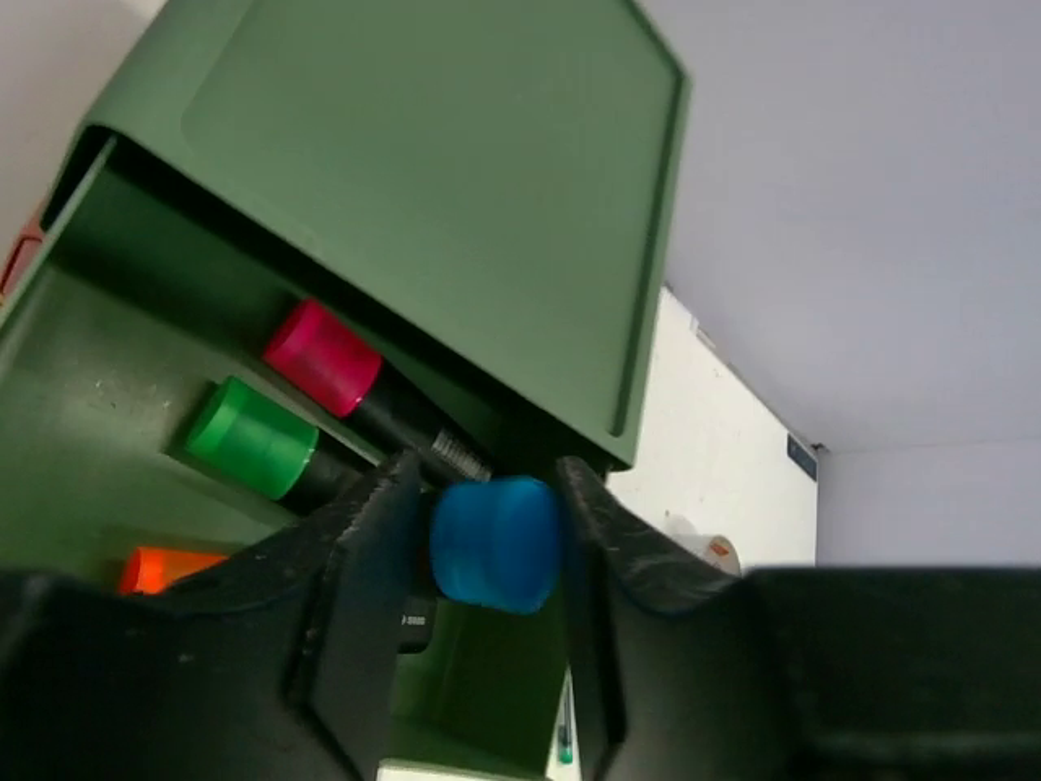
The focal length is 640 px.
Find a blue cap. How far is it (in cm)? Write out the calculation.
Location: (493, 529)
Edges: (495, 480), (495, 607)
Size in pixels = 607 − 480 = 127 px
True size ≈ 2.4 cm
Depth = focal length × true size / size in pixels = 640 × 2.4 / 127 = 12.1 cm
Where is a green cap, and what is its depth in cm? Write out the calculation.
Location: (244, 435)
Edges: (204, 409), (302, 471)
Size in pixels = √((302 − 204)² + (471 − 409)²) = 116 px
True size ≈ 3.3 cm
Depth = focal length × true size / size in pixels = 640 × 3.3 / 116 = 18.2 cm
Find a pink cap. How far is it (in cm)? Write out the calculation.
Location: (313, 350)
Edges: (283, 325), (366, 391)
Size in pixels = √((366 − 283)² + (391 − 325)²) = 106 px
True size ≈ 3.4 cm
Depth = focal length × true size / size in pixels = 640 × 3.4 / 106 = 20.5 cm
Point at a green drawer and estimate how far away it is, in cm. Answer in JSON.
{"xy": [446, 170], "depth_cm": 18.7}
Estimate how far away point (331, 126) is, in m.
0.161
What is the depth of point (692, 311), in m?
0.757
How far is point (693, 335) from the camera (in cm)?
73.6
